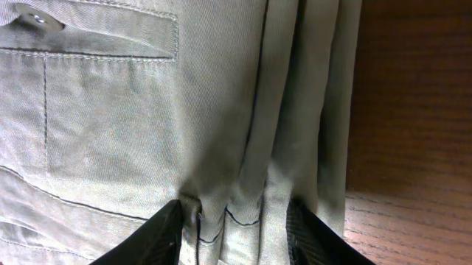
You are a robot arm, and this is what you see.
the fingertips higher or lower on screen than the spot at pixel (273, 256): Higher.
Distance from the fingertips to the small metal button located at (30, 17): 10.3 cm.
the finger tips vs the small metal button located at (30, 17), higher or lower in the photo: Lower.
